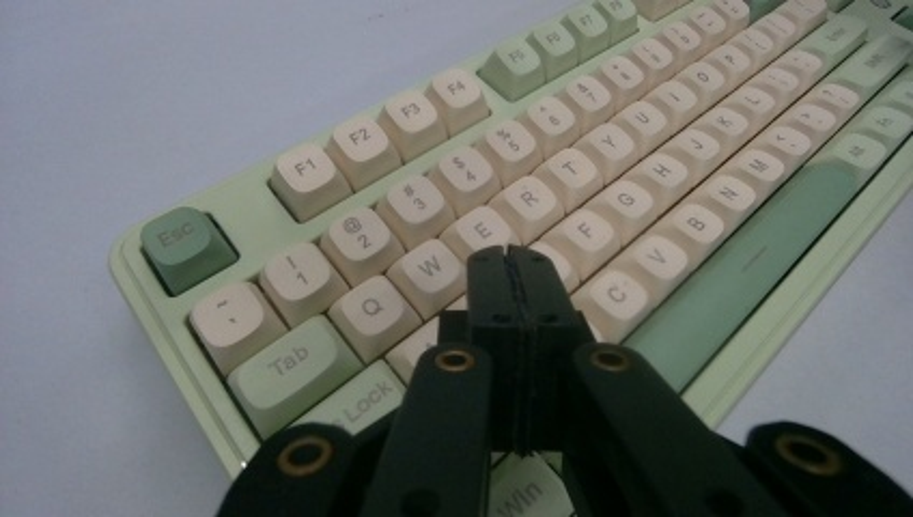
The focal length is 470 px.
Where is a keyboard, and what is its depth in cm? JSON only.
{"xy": [666, 143], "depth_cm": 16.5}
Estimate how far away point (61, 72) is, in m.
0.21
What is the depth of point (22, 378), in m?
0.14
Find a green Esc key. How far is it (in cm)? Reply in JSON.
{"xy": [188, 250], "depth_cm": 11.8}
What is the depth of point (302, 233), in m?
0.13
